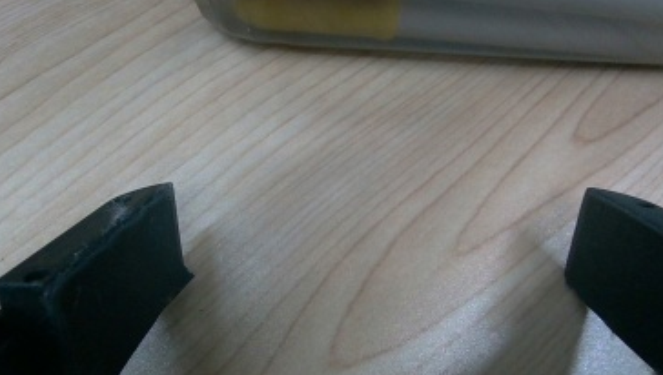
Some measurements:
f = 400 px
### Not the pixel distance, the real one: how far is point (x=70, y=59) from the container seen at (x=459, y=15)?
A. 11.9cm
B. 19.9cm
A

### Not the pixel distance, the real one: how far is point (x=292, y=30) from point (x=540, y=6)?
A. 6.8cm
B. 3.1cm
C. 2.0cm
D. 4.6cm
A

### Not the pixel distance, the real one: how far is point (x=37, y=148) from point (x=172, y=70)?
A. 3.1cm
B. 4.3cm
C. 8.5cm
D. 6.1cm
B

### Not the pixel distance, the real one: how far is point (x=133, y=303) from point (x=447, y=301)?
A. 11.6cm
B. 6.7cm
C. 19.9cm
B

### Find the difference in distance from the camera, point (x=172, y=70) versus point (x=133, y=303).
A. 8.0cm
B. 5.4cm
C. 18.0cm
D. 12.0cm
B

